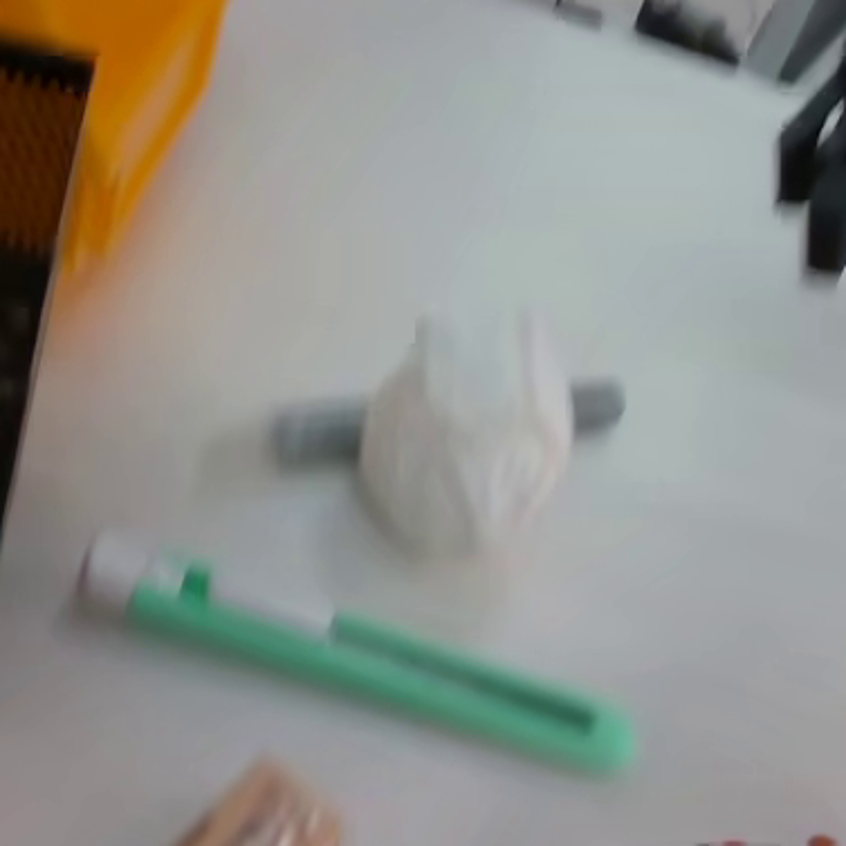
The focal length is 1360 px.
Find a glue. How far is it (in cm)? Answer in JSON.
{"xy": [313, 434], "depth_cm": 35.4}
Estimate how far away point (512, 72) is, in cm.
60.0
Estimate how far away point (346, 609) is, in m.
0.320
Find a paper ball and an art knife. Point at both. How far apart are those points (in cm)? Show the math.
Paper ball: at (470, 434), depth ≈ 31.7 cm
Art knife: at (378, 658), depth ≈ 30.1 cm
Gap across the image ≈ 5.2 cm
Depth gap = 31.7 - 30.1 = 1.6 cm
Total distance = sqrt(gap across the image^2 + depth gap^2) = sqrt(5.2^2 + 1.6^2) = 5.4 cm
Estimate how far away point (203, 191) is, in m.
0.448
